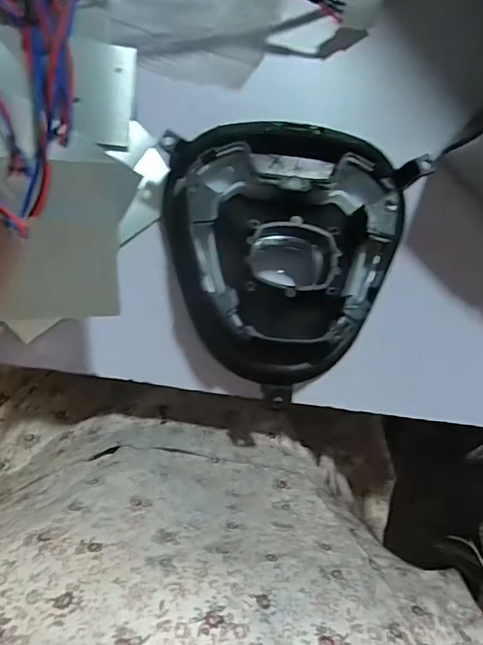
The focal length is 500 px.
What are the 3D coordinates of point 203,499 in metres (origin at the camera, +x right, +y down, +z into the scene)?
(-0.020, 0.092, 0.262)

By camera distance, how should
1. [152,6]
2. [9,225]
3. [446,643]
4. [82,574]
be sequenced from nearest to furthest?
[82,574], [446,643], [9,225], [152,6]

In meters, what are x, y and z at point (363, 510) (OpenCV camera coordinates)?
(0.109, 0.167, 0.447)

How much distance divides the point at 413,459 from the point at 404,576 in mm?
747

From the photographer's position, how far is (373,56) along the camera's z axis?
303 mm

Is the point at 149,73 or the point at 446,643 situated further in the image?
the point at 149,73

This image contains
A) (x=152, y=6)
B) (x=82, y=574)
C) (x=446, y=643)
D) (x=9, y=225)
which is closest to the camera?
(x=82, y=574)

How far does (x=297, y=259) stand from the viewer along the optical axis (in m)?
0.290

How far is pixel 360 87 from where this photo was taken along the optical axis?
0.304 metres

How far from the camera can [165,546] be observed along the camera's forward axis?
210 mm

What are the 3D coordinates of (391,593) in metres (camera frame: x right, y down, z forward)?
(0.065, 0.117, 0.217)

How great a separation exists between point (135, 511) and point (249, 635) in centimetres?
7.4

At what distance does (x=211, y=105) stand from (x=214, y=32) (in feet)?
0.137

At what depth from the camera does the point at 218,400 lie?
1.158ft

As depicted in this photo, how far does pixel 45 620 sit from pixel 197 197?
198mm

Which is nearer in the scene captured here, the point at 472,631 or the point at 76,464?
the point at 472,631

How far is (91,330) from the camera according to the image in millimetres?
292

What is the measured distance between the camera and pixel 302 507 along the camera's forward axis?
28.5 centimetres

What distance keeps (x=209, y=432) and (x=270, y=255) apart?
0.122 m

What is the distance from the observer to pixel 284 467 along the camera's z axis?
317mm

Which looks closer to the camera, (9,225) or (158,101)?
(9,225)

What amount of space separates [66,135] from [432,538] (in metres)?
0.895

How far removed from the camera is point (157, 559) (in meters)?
0.198
